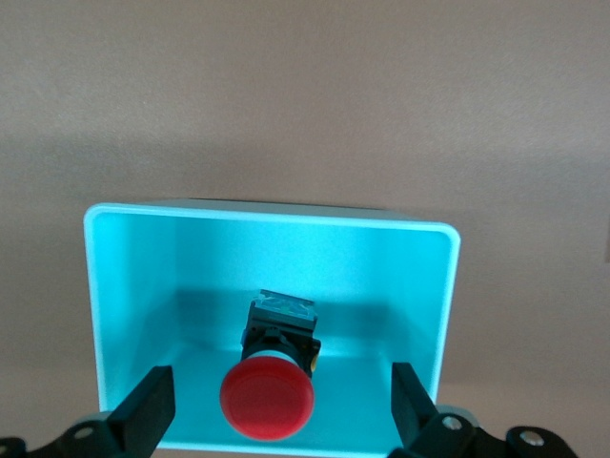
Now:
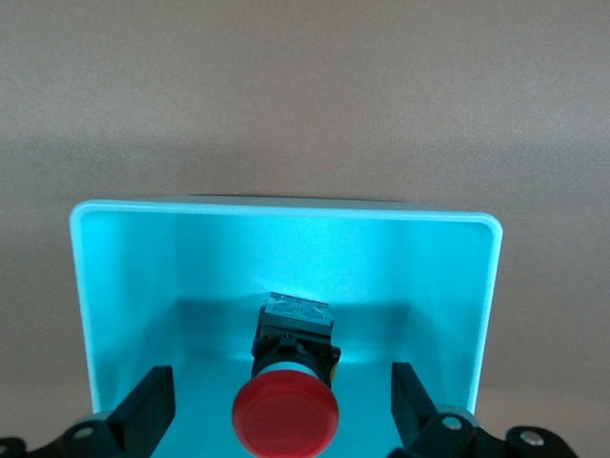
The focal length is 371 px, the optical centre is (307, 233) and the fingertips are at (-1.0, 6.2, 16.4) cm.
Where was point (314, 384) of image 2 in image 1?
[293, 370]
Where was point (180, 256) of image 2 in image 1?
[180, 253]
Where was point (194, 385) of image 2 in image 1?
[190, 371]
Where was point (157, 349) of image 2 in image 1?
[157, 338]
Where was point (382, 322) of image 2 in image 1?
[364, 320]
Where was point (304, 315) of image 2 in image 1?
[290, 310]
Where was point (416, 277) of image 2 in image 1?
[395, 279]
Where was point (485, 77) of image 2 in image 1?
[460, 98]
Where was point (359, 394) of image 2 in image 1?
[339, 385]
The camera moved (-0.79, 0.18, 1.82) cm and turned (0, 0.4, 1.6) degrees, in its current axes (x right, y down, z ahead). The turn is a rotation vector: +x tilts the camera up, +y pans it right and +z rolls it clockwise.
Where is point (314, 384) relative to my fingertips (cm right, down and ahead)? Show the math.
In image 1: (293, 370)
Lens distortion: small
Without the rotation = (293, 370) rotated by (0, -0.4, -1.6) degrees = (294, 370)
Disparity in x = 294 - 314 = -20 px
Pixels from centre = 294 - 307 = -13 px
Depth = (focal length * move right - pixels from centre * move ahead) / disparity = (371 * (-0.79) - (-13) * 1.82) / (-20) = (-293.09 - (-23.66)) / (-20) = -269.43 / (-20) = 13.5 cm
Right of the camera = (x - centre x) * depth / focal length = (314 - 307) * 13.5 / 371 = 0.3 cm
Down from the camera = (y - centre y) * depth / focal length = (384 - 233) * 13.5 / 371 = 5.5 cm
From the fingertips = (right, down, depth) - fingertips = (0.3, 5.5, 13.5) - (-1.0, 6.2, 16.4) = (1.3, -0.7, -2.9) cm
Between the fingers? maybe
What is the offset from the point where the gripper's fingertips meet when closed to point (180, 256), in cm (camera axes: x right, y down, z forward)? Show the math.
In image 1: (180, 253)
Lens distortion: small
Without the rotation = (180, 253) rotated by (0, -0.4, -1.6) degrees = (178, 257)
Disparity in x = 178 - 180 = -2 px, too small to triangulate
Depth: about 19.6 cm
Right of the camera = (x - centre x) * depth / focal length = (180 - 307) * 19.6 / 371 = -6.7 cm
Down from the camera = (y - centre y) * depth / focal length = (256 - 233) * 19.6 / 371 = 1.2 cm
From the fingertips = (right, down, depth) - fingertips = (-6.7, 1.2, 19.6) - (-1.0, 6.2, 16.4) = (-5.7, -5.0, 3.2) cm
Between the fingers? no
